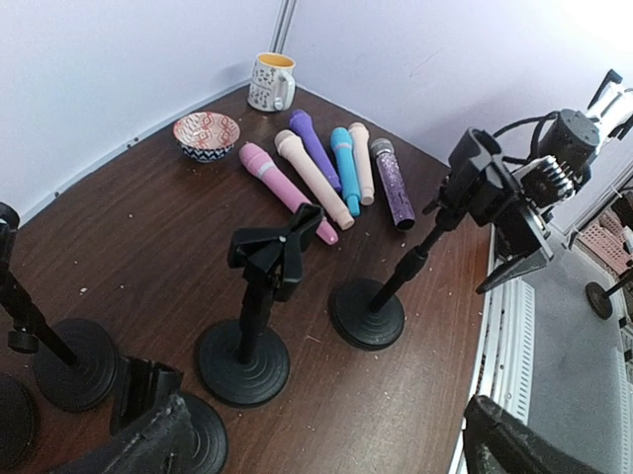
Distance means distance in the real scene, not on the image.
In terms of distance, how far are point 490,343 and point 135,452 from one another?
0.55 meters

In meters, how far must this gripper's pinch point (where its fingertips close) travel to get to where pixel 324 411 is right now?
0.30

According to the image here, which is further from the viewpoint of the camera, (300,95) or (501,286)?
(300,95)

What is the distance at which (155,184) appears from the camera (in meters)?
0.49

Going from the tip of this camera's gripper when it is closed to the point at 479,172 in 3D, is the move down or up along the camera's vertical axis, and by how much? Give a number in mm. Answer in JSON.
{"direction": "up", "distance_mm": 118}

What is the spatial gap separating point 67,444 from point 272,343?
274 mm

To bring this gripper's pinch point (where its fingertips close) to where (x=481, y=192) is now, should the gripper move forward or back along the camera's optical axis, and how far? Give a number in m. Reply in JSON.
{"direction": "forward", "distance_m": 0.174}

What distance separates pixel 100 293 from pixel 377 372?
375 mm

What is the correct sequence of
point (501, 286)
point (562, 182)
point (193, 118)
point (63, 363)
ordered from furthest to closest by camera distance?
point (501, 286), point (193, 118), point (63, 363), point (562, 182)

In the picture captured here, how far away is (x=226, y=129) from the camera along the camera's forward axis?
1.875 ft

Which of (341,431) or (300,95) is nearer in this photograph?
(341,431)

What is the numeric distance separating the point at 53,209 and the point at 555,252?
42.83 inches

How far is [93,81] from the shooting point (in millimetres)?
401

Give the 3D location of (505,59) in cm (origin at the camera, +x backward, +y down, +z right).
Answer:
(-63.4, -45.0, 43.3)

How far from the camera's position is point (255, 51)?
777 millimetres

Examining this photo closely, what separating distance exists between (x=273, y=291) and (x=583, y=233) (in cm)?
97.0

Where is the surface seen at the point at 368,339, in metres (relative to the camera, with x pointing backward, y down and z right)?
(-0.425, 0.121, 0.057)

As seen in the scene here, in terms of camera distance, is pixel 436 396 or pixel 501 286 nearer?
pixel 436 396

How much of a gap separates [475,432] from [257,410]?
312 millimetres

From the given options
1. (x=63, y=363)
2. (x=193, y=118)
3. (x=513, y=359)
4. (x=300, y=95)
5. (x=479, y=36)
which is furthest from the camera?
(x=300, y=95)

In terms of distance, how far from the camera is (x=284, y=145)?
0.59 metres

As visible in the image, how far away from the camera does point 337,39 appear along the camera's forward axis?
2.545 feet

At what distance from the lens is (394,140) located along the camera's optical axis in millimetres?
804

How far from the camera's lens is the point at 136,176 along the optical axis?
0.49 metres

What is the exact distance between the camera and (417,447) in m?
0.36

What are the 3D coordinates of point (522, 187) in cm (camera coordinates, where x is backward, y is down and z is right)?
(-27.6, -5.7, 18.8)

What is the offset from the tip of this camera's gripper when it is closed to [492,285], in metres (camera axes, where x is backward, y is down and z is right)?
(-0.195, -0.016, 0.157)
